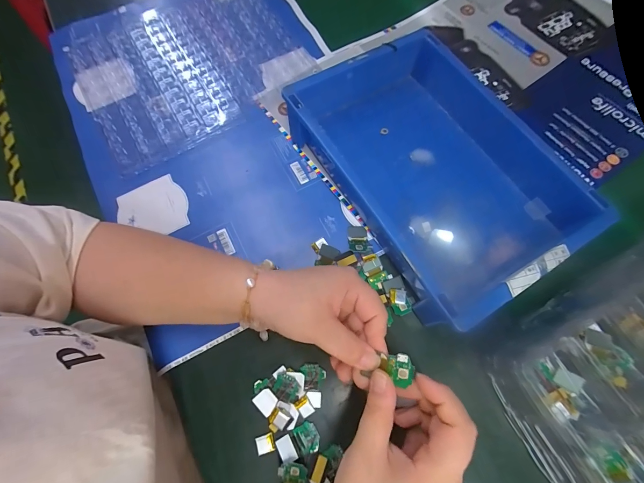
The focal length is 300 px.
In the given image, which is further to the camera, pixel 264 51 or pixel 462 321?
pixel 264 51

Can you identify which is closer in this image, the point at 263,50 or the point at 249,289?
the point at 249,289

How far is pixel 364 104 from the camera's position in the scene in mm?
395

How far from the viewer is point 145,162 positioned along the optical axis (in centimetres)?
37.8

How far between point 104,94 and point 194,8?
0.190 meters

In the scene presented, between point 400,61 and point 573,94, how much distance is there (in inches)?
10.46

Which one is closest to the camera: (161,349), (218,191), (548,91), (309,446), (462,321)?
(462,321)

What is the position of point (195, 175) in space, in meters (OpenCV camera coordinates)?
(-0.157, -0.082, 0.379)

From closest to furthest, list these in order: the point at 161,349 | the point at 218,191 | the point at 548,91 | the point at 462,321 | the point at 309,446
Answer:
the point at 462,321 < the point at 309,446 < the point at 161,349 < the point at 218,191 < the point at 548,91

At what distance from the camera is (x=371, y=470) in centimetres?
19.8

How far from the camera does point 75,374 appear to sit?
0.197 meters

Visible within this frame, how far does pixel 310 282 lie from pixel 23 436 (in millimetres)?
185

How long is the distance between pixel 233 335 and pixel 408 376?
7.22 inches

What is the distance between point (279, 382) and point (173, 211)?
23.3 centimetres

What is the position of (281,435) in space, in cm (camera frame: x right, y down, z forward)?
(-3.8, 18.2, 28.4)

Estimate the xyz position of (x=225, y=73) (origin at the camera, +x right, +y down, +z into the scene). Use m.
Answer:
(-0.135, -0.234, 0.424)

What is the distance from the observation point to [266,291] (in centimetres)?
25.1

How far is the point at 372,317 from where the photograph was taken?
24.0 centimetres

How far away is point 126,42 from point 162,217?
297 mm

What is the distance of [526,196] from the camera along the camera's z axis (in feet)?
1.175

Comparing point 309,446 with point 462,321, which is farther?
point 309,446

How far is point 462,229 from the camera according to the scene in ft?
1.105

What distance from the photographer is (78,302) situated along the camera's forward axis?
0.913 feet
